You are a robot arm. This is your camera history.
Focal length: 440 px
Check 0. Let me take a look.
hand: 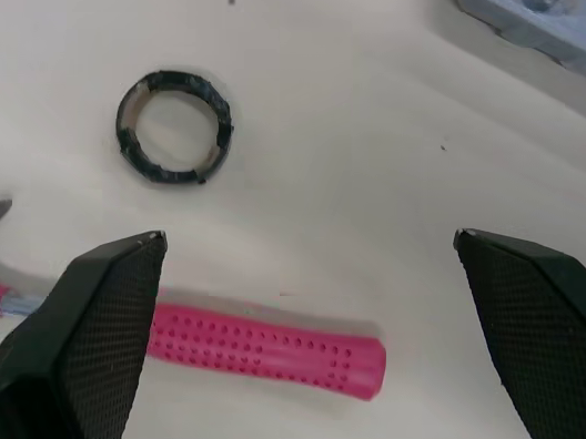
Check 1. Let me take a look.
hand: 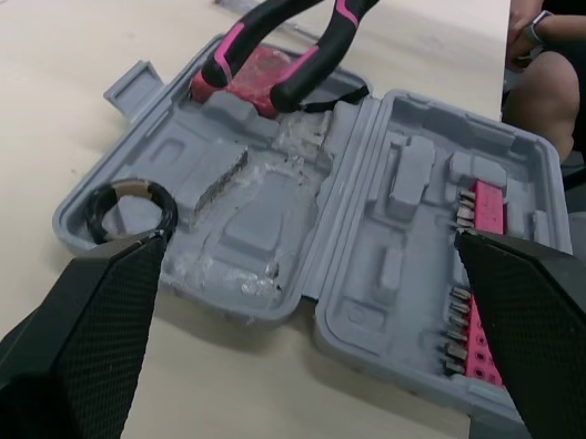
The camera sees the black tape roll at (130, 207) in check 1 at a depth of 0.214m.
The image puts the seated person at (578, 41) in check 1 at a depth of 0.891m.
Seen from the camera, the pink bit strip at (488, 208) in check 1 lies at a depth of 0.249m.
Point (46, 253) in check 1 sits 0.199m from the camera.
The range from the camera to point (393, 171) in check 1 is 0.259m.
